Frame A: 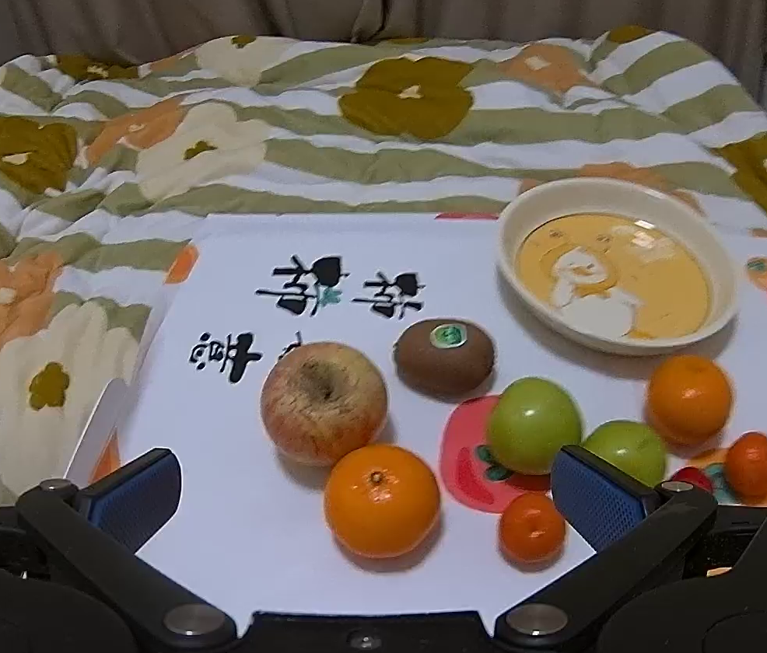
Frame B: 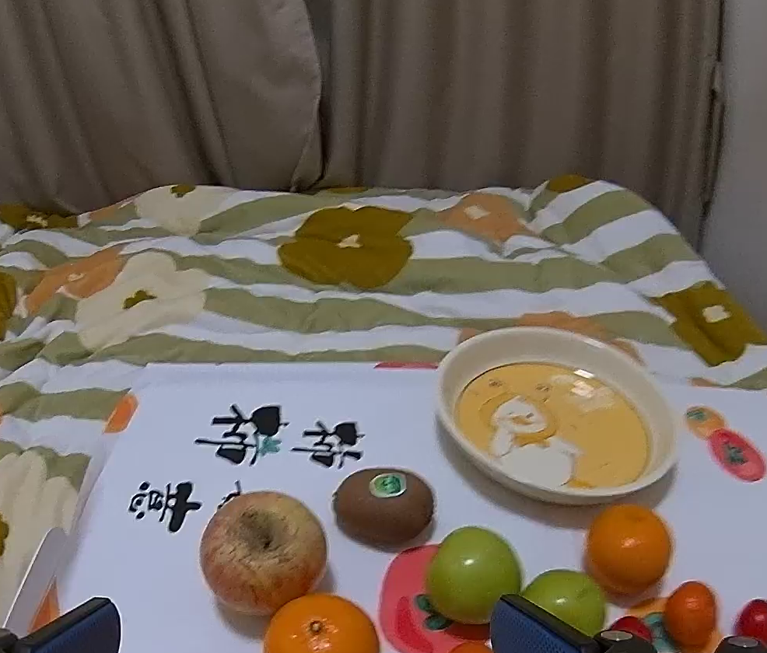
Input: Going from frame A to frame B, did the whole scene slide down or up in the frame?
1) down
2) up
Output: 1
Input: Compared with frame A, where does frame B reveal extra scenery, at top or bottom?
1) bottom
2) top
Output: 2
